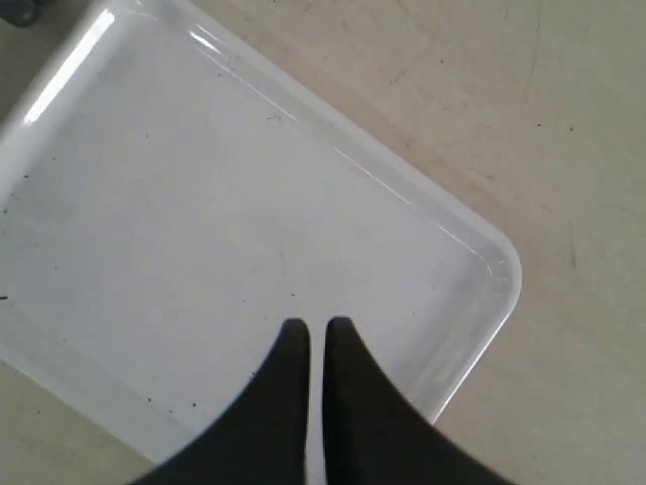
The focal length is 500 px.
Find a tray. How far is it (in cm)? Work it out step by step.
Pixel: (192, 202)
Opposite edges: (106, 428), (335, 111)
Span in pixels = √((335 - 106)² + (428 - 111)²) = 391 px
Physical span ≈ 20.0 cm
Depth = focal length · physical span / span in pixels = 500 · 20.0 / 391 = 25.6 cm
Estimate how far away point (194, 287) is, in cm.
25.7
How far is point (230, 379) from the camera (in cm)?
25.9
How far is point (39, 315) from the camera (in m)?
0.255
